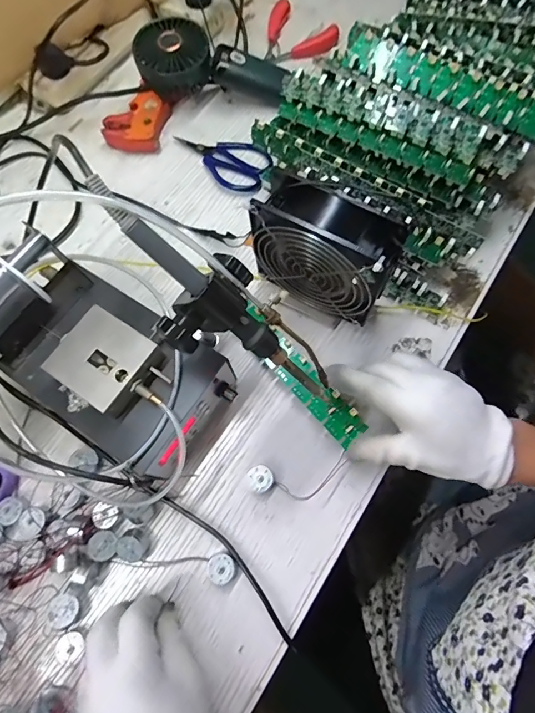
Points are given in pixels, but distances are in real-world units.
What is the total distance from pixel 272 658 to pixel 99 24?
28.27 inches

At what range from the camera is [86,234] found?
1.539ft

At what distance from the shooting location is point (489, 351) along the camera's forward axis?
3.055 feet

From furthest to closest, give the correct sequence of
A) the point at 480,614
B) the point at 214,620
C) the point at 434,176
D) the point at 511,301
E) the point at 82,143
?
the point at 511,301 → the point at 82,143 → the point at 434,176 → the point at 214,620 → the point at 480,614

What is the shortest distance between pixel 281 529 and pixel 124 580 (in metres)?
0.14

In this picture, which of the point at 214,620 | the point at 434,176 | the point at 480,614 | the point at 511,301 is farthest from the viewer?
the point at 511,301

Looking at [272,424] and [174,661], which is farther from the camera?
[272,424]

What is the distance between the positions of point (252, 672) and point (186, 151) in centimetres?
52.9

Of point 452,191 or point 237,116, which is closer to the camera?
point 452,191

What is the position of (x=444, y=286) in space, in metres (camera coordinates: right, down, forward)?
(0.181, -0.071, 0.416)

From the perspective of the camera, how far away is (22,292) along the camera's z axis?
0.31 m

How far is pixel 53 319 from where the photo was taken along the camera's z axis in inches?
13.92

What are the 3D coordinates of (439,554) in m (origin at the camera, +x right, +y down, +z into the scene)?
(0.188, 0.216, 0.446)

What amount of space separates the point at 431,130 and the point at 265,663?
477 millimetres

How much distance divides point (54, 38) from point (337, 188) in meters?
0.40

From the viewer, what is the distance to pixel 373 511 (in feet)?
1.81

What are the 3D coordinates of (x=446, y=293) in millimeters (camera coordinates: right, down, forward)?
(179, -63, 407)

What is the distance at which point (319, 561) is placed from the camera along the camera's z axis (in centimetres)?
34.4

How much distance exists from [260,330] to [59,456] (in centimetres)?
24.5

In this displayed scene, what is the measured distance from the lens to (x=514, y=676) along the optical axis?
222 millimetres

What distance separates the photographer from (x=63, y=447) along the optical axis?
1.263ft

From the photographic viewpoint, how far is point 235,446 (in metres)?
0.38
